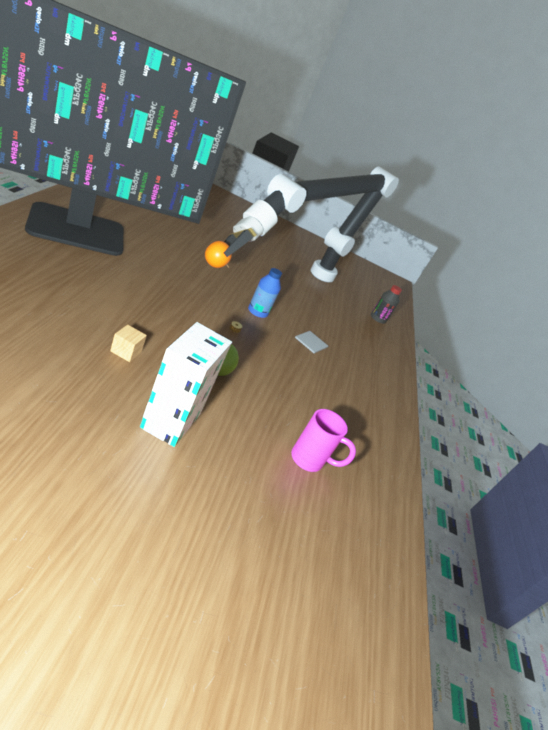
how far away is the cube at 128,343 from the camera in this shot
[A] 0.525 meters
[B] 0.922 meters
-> B
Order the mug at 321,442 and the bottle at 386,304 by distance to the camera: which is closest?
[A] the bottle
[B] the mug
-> B
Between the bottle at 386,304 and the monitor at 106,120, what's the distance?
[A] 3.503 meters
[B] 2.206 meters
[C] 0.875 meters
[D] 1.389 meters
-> C
